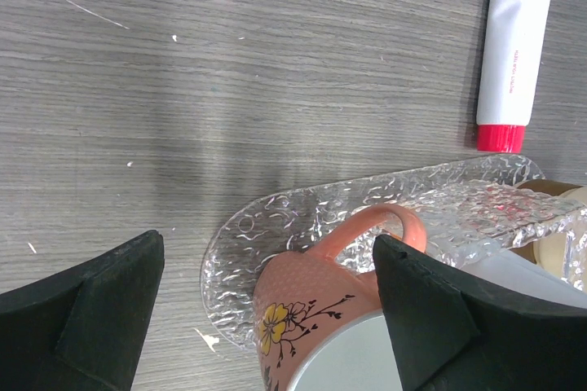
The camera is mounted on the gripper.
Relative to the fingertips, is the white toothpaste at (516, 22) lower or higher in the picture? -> higher
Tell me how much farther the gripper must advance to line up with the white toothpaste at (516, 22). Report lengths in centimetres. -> 15.2
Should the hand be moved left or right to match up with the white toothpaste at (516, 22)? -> right
